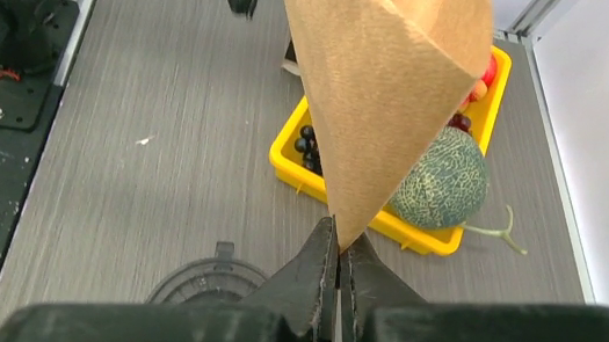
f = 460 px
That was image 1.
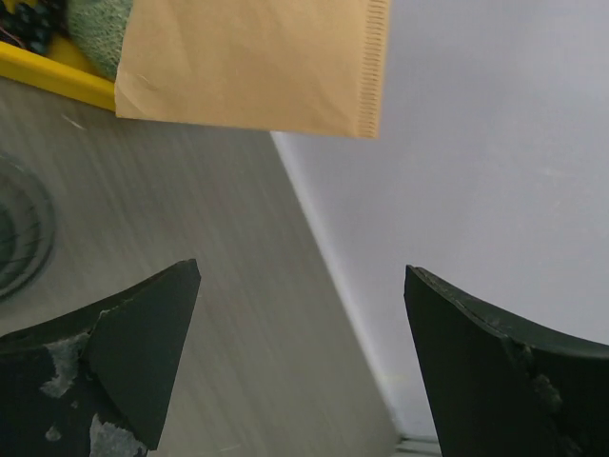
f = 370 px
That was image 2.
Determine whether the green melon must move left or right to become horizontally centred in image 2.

Right

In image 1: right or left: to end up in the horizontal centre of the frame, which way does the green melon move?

Left

